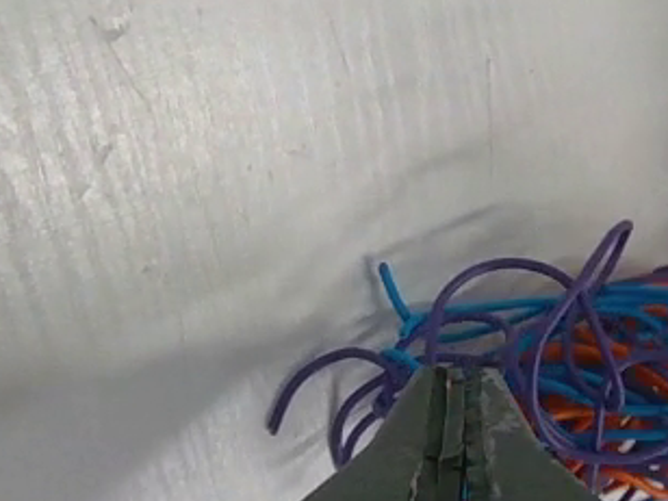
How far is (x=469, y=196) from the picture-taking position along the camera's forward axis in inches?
7.70

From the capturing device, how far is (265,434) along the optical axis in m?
0.173

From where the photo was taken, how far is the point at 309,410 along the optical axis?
17.8cm

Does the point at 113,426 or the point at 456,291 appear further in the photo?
the point at 456,291

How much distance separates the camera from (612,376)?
0.607 feet

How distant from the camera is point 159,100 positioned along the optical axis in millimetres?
158

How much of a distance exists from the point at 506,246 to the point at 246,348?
6.4cm

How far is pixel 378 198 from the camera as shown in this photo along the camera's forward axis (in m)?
0.183

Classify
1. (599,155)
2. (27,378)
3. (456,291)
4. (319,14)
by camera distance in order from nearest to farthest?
(27,378) < (319,14) < (456,291) < (599,155)

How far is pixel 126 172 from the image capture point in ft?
0.512

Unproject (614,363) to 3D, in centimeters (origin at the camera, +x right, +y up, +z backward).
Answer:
(5.7, -2.3, -18.6)

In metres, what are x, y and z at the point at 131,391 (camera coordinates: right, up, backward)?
(-0.033, -0.023, -0.159)

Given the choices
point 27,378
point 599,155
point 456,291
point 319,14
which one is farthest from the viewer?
point 599,155

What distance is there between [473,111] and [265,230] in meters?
0.054

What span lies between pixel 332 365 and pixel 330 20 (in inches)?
2.52

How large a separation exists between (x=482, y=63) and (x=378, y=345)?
6.2 cm

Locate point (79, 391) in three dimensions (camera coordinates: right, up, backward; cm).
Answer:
(-4.0, -2.2, -15.4)

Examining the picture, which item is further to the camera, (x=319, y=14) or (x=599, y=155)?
(x=599, y=155)

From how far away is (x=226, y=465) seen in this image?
16.9cm

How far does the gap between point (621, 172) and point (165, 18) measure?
0.382 feet

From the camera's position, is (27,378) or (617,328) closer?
(27,378)

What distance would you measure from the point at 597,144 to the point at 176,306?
108mm

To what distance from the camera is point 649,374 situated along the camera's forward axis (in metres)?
0.188
